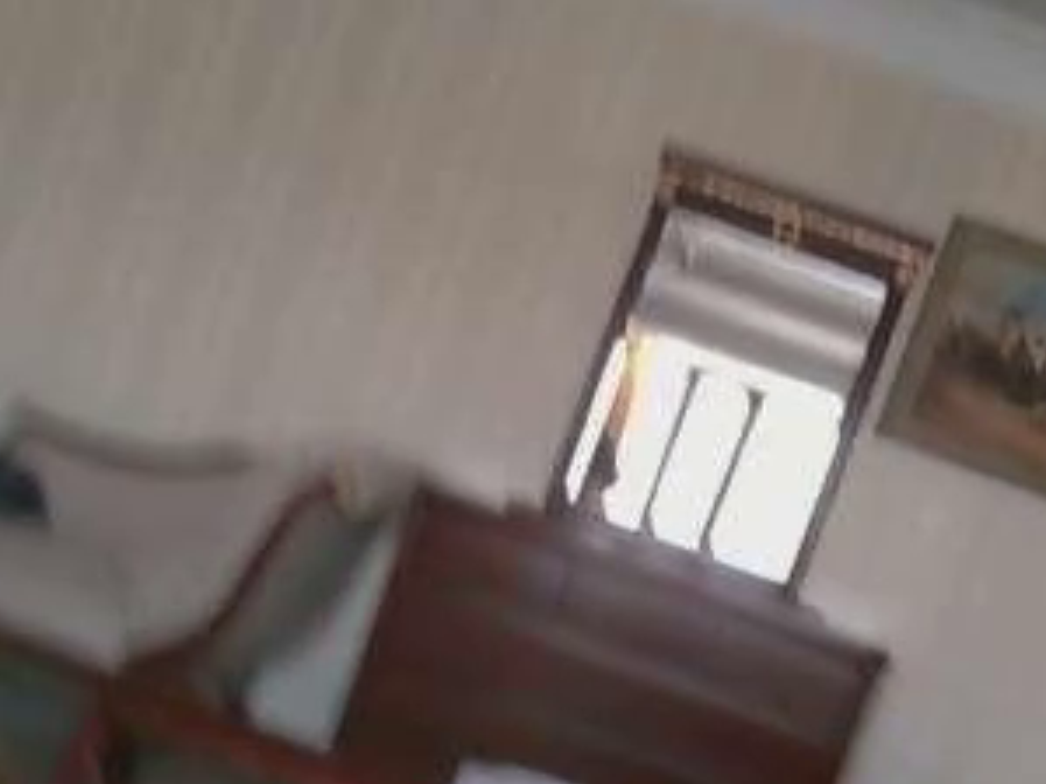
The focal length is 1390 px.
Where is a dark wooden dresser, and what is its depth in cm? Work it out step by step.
Position in the image: (561, 645)
Endpoints: (378, 620), (842, 766)
Size in the image = √((842 − 378)² + (766 − 620)²) = 486 px
Physical size ≈ 110.3 cm
Distance = focal length × physical size ÷ size in the image = 1390 × 110.3 ÷ 486 = 315.5 cm
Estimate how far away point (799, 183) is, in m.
3.54
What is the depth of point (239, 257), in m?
3.60
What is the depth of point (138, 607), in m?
2.98
